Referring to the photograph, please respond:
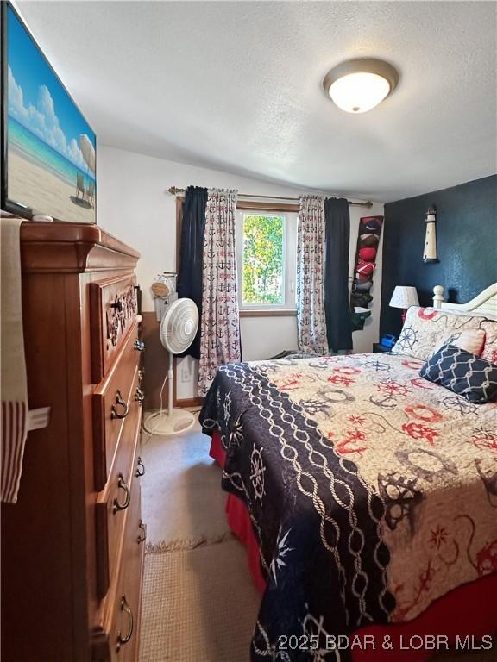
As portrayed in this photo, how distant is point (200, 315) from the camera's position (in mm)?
3428

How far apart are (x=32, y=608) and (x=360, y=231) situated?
400 cm

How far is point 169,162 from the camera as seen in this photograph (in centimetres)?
333

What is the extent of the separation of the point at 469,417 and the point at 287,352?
2181 mm

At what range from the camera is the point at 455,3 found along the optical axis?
48.4 inches

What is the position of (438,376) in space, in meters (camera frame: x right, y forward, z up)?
(1.22, 2.20, -0.29)

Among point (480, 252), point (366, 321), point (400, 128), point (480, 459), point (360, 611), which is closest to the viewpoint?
point (360, 611)

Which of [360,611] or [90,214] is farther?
[90,214]

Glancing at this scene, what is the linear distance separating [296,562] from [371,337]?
3480mm

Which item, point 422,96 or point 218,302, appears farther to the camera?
point 218,302

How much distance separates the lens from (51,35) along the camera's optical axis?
1.59 meters

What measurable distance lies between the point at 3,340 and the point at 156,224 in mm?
3100

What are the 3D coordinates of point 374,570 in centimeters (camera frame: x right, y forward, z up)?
(40, 109, -76)

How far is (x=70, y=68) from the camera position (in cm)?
186

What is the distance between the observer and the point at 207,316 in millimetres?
3430

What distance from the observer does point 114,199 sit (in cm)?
324

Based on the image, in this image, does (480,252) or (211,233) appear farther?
(211,233)

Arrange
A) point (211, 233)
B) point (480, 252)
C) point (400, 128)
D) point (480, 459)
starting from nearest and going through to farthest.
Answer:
point (480, 459), point (400, 128), point (480, 252), point (211, 233)

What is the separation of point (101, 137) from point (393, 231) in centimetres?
308

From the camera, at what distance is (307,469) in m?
1.23

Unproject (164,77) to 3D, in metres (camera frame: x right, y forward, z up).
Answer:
(-0.45, 1.83, 1.36)

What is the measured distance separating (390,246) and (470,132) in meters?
1.82

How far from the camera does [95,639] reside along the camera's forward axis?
66cm
